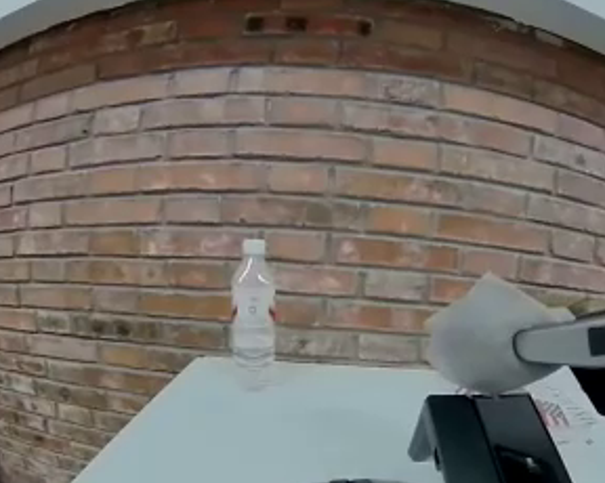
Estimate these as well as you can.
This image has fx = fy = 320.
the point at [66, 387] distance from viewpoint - 0.631 meters
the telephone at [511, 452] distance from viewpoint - 0.191 meters
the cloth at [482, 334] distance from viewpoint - 0.223 meters
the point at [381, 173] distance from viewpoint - 0.553 meters
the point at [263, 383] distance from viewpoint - 0.454 meters
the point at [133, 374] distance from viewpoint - 0.608 meters
